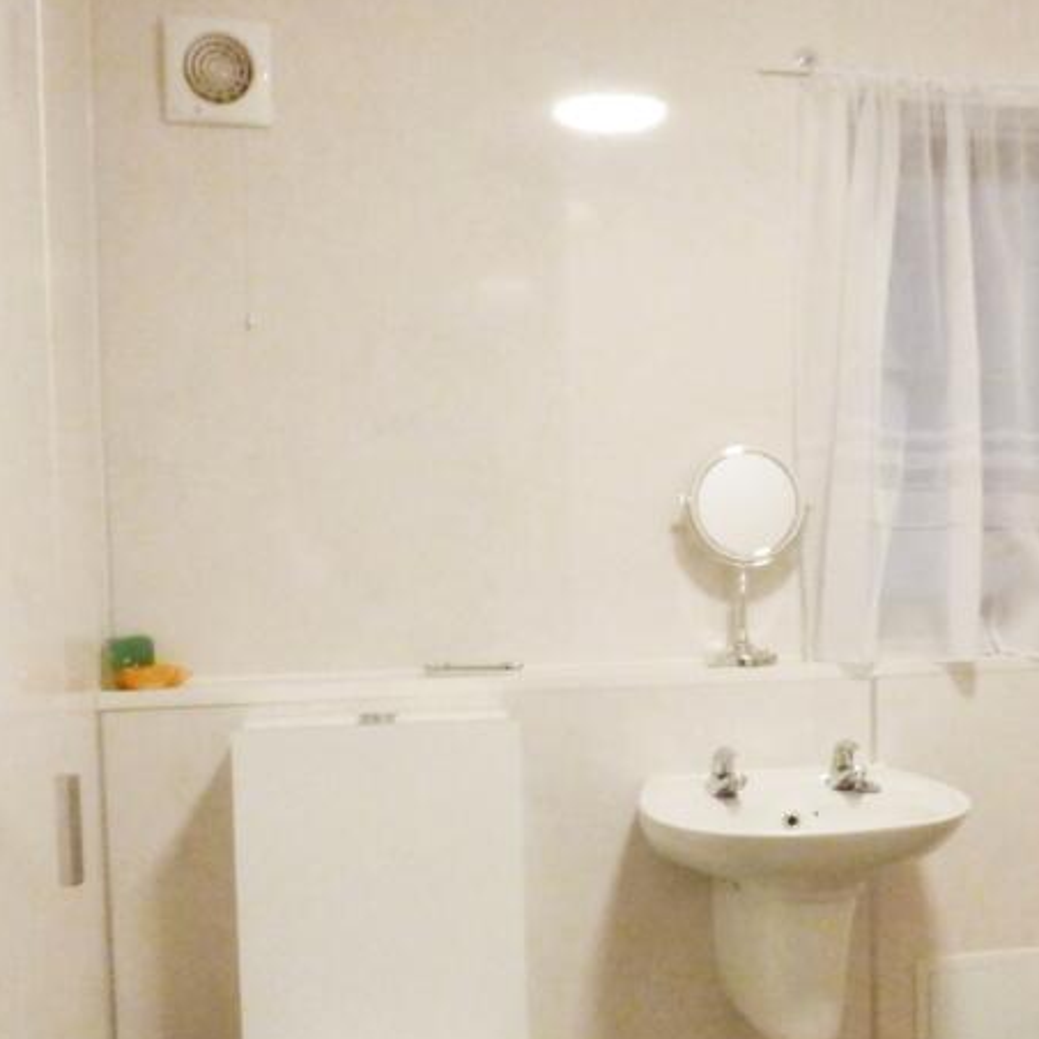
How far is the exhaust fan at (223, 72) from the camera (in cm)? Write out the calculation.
Endpoints: (160, 72), (272, 72)
Actual size ~ 17.3 cm
Size in pixels = 272 - 160 = 112 px
Focal length ~ 1360 px
Depth = focal length * actual size / size in pixels = 1360 * 17.3 / 112 = 210.1 cm
